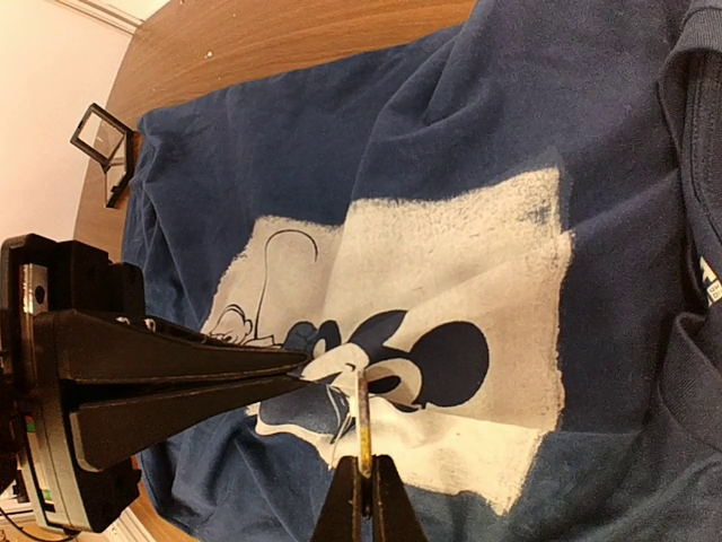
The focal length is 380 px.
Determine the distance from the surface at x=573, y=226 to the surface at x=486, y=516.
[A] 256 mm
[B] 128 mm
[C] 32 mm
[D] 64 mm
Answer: [B] 128 mm
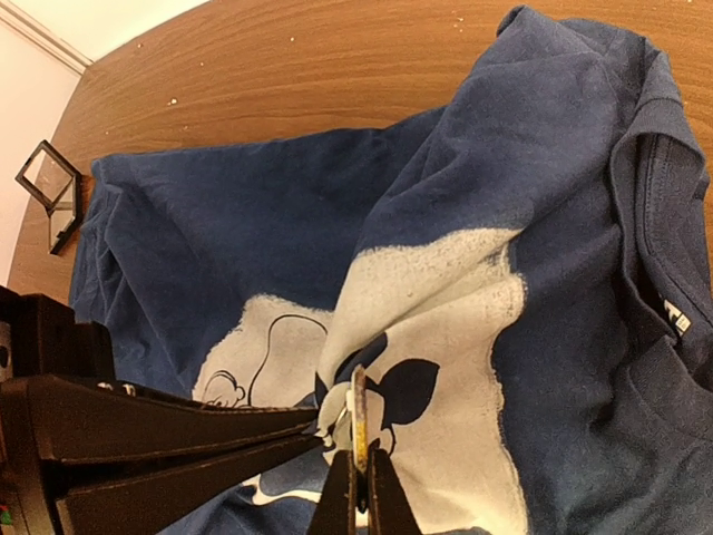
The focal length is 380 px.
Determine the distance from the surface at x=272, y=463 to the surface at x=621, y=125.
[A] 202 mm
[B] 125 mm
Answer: [A] 202 mm
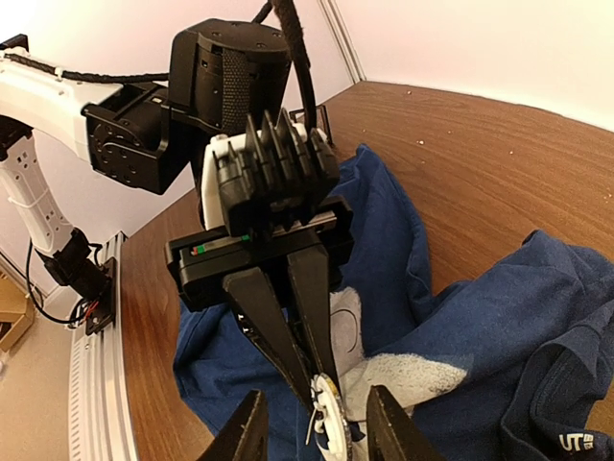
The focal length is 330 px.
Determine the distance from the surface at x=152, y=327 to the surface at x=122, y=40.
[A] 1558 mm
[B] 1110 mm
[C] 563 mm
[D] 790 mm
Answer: [C] 563 mm
